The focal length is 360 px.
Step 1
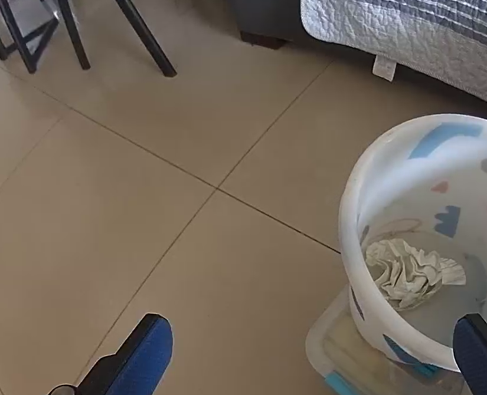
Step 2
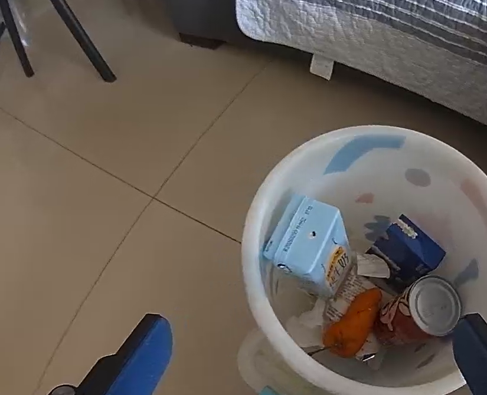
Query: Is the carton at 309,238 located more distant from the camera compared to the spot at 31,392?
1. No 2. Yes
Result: 1. No
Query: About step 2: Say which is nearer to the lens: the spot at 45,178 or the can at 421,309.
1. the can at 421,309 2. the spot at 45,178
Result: 1. the can at 421,309
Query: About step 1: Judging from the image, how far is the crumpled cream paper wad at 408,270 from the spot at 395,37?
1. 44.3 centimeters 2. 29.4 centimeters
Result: 1. 44.3 centimeters
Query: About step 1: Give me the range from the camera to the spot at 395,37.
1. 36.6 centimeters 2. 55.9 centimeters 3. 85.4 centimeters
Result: 2. 55.9 centimeters
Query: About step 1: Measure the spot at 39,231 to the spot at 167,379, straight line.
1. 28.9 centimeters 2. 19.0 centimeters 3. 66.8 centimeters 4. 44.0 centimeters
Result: 4. 44.0 centimeters
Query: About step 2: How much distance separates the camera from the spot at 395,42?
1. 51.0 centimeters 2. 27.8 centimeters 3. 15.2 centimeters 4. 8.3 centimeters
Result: 1. 51.0 centimeters
